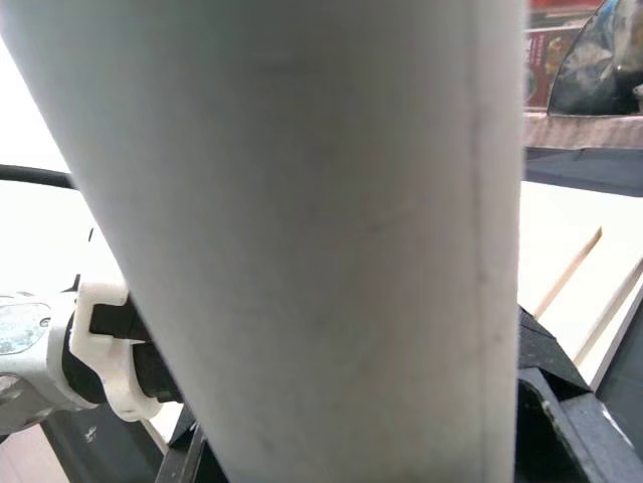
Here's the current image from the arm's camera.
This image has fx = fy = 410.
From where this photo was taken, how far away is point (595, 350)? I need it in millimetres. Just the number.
312

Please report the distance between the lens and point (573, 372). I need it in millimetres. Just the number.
68

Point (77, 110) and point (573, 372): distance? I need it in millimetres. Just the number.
81

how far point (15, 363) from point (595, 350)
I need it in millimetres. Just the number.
380

